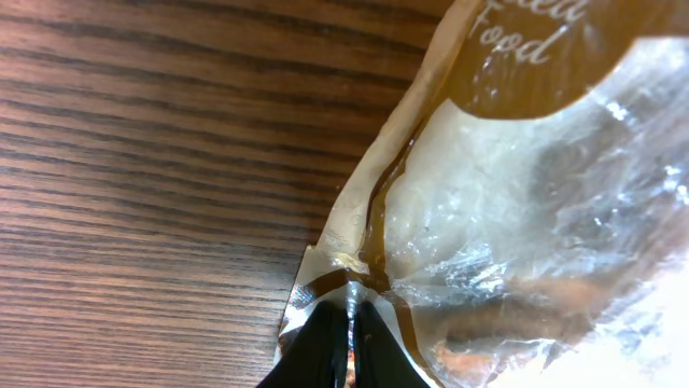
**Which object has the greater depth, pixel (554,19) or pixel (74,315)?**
Pixel (74,315).

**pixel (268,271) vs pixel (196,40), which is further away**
Pixel (268,271).

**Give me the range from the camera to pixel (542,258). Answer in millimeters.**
85 mm.

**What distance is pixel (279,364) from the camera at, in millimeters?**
62 mm.

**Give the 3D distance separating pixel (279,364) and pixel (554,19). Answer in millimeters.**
77 mm.

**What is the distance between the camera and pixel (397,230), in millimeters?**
81 mm.

